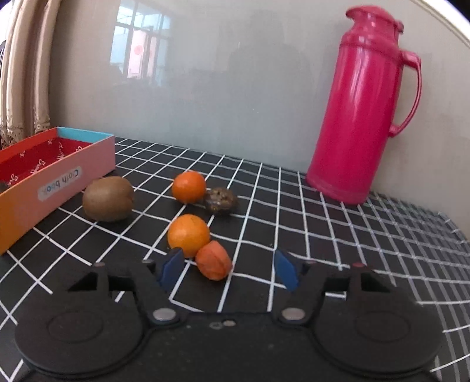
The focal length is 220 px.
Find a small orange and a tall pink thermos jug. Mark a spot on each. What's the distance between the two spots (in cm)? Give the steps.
Small orange: at (188, 189), depth ~ 25.9 cm
Tall pink thermos jug: at (356, 129), depth ~ 31.2 cm
Difference across the image ~ 28.3 cm
Depth difference = 31.2 - 25.9 = 5.3 cm
Distance = sqrt(difference across the image**2 + depth difference**2) = sqrt(28.3**2 + 5.3**2) = 28.8 cm
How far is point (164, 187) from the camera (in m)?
0.31
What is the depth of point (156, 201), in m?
0.27
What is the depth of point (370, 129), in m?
0.30
